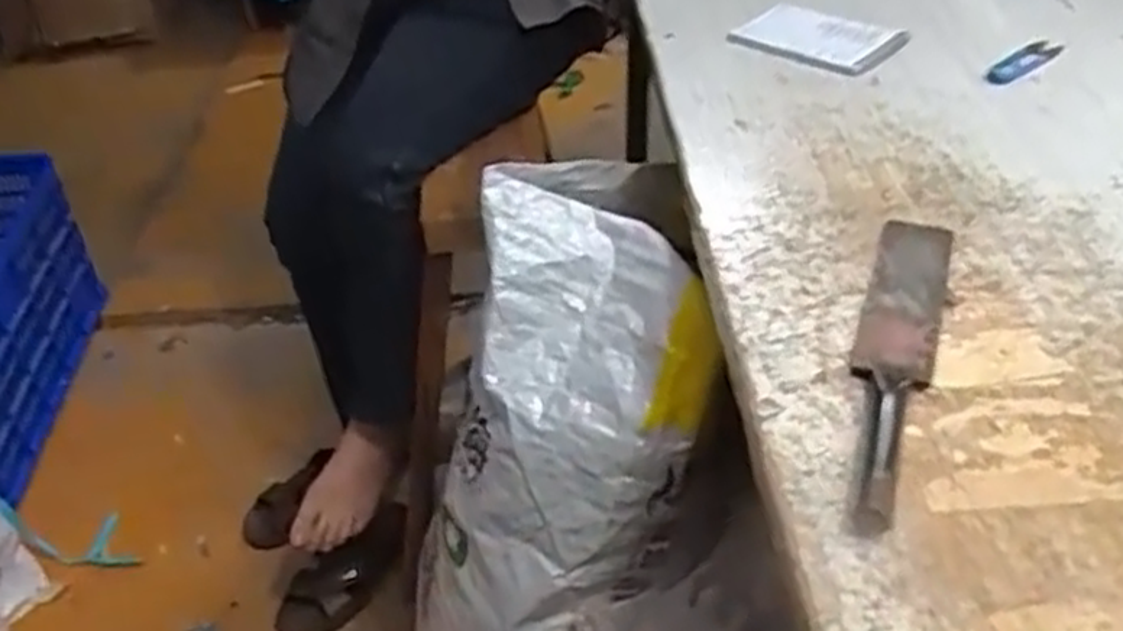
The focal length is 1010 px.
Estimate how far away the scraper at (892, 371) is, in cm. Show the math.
Endpoints: (916, 223), (864, 536)
Physical size: about 20.0 cm
Apparent size = sqrt((916 - 864)^2 + (536 - 223)^2) = 317 px
Depth = focal length * physical size / apparent size = 1010 * 20.0 / 317 = 63.7 cm
